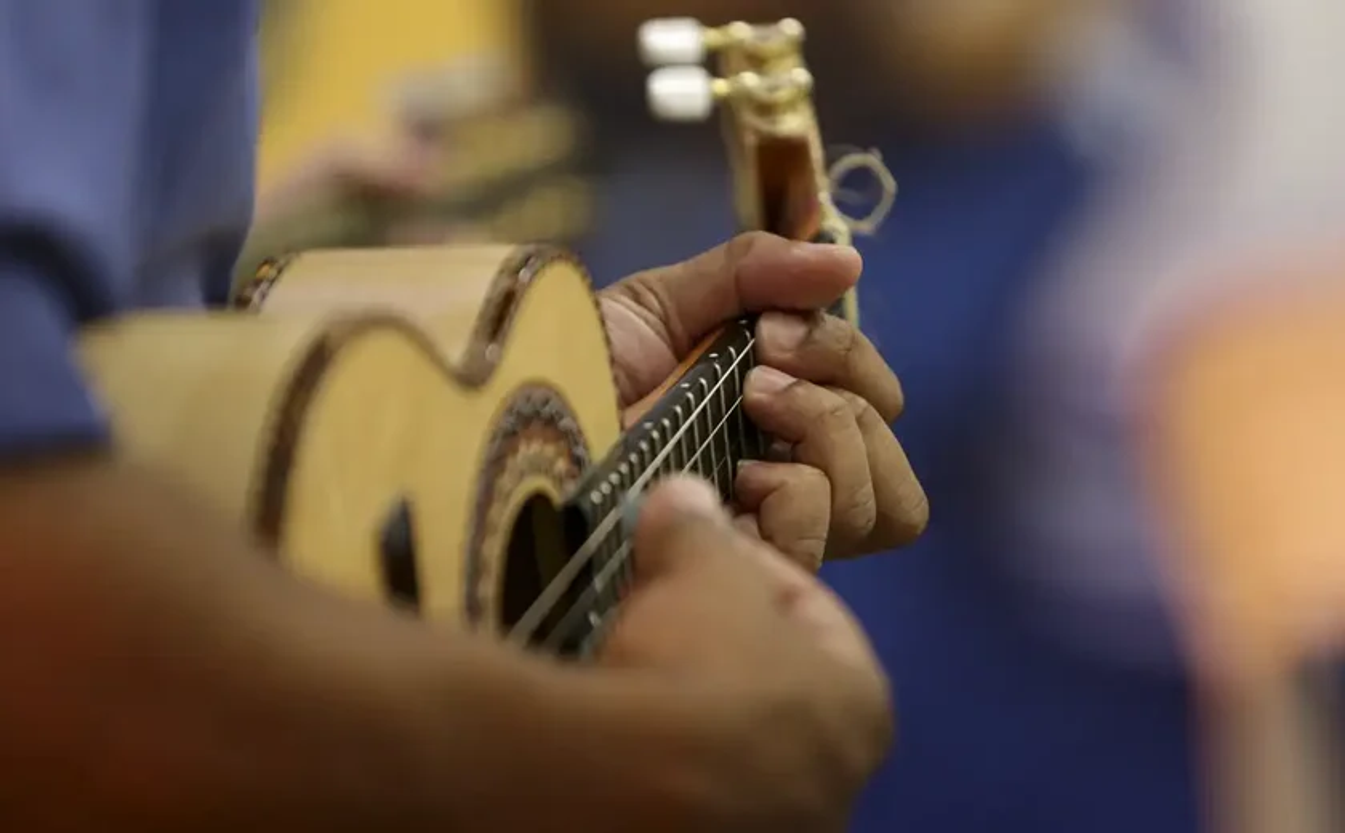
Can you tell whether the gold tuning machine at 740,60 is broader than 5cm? No
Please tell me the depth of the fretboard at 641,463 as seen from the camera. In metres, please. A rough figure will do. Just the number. 0.67
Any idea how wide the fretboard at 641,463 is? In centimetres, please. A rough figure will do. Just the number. 4
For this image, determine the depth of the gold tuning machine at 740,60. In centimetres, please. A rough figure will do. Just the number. 86
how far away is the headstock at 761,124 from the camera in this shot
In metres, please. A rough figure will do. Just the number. 0.85
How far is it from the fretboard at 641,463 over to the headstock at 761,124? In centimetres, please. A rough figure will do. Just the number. 23
